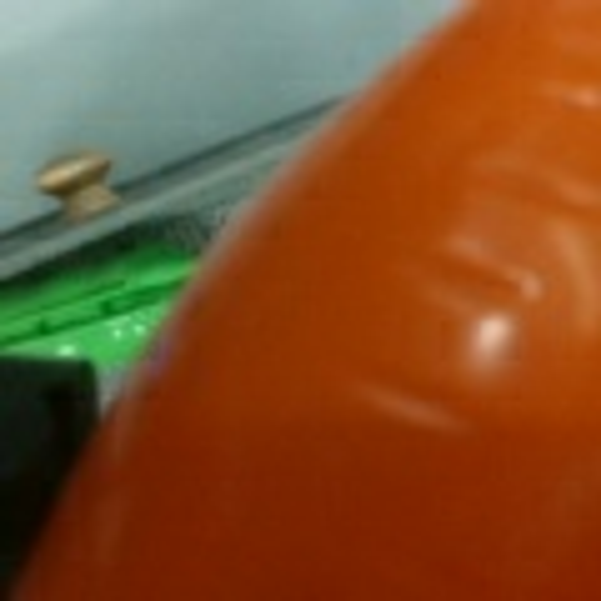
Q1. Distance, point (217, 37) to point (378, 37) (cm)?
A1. 6.4

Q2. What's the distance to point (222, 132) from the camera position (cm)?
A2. 32.2

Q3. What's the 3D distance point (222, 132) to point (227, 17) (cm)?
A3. 4.5

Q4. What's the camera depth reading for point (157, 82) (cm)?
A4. 31.5

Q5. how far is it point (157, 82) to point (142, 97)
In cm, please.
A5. 0.9

